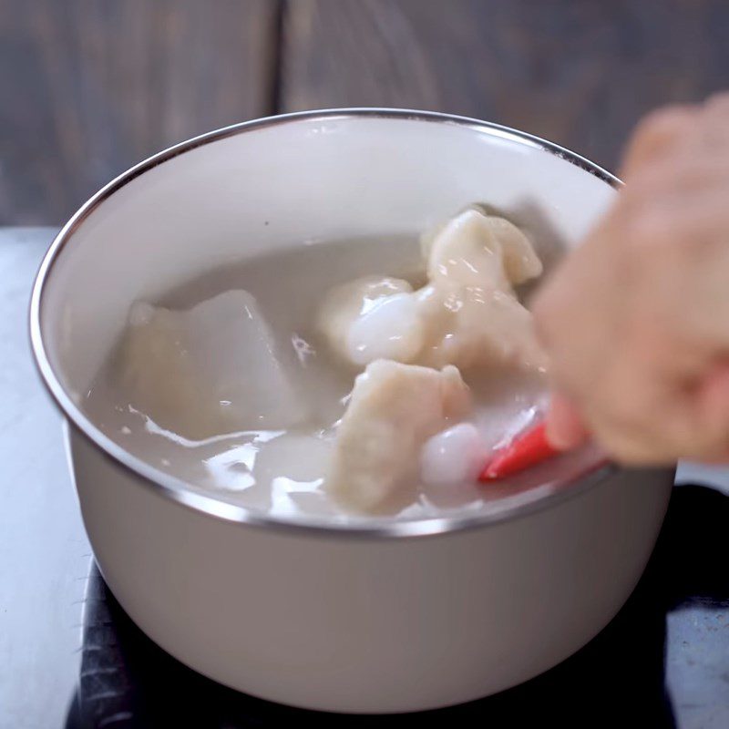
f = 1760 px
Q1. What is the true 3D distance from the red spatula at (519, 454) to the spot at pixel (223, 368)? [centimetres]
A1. approx. 10.7 cm

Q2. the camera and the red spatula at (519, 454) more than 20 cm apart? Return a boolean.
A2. true

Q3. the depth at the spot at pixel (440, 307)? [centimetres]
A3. approx. 55.3 cm

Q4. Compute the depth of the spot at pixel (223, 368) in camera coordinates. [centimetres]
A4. approx. 54.4 cm

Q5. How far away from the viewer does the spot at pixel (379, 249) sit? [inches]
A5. approx. 24.0 in

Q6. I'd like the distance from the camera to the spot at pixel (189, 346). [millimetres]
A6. approx. 551 mm

